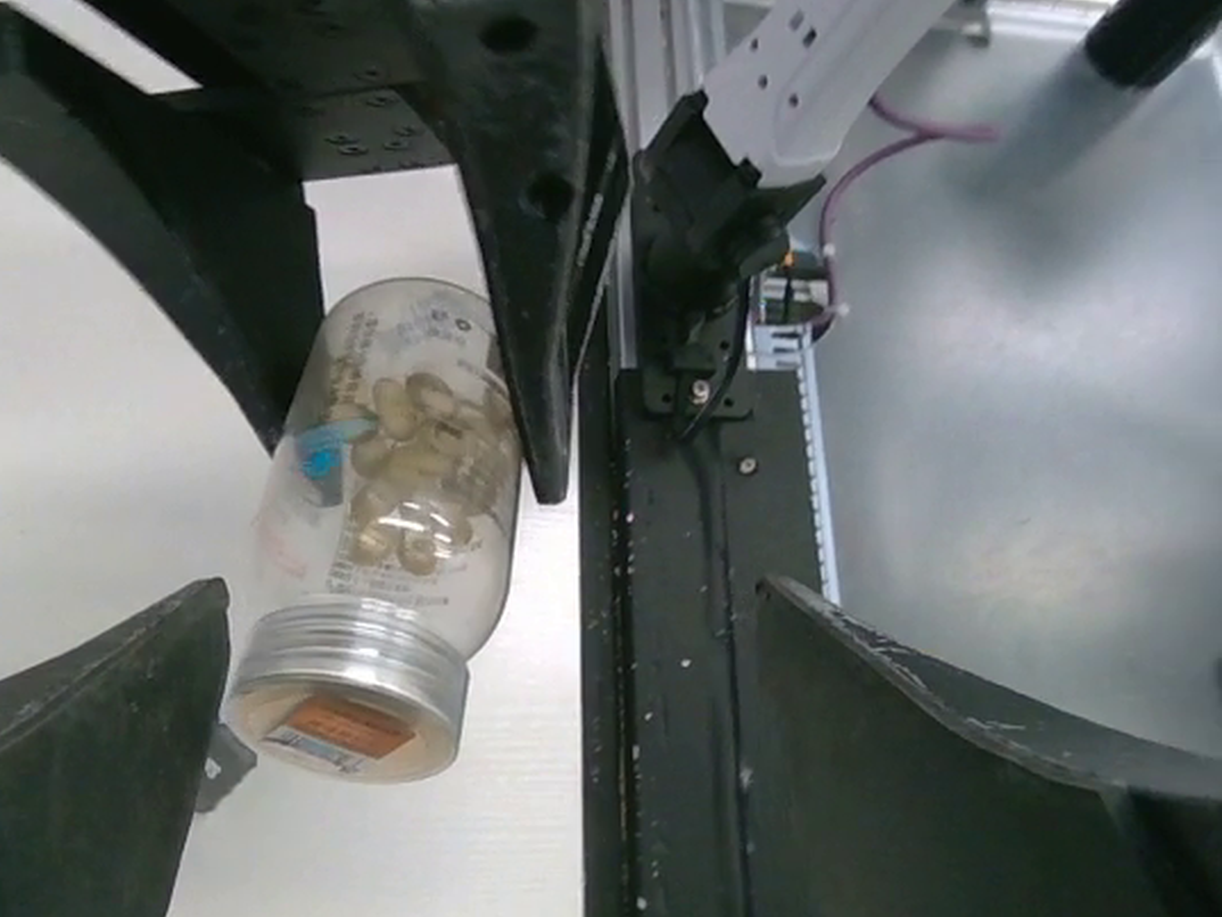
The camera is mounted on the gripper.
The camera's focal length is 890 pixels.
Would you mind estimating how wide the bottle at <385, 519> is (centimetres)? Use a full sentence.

Width-wise, the bottle at <385, 519> comes in at 4.8 centimetres.

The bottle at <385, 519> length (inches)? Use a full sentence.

The actual length of the bottle at <385, 519> is close to 4.0 inches.

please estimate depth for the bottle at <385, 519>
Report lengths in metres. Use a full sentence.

The distance from the camera to the bottle at <385, 519> is 0.154 metres.

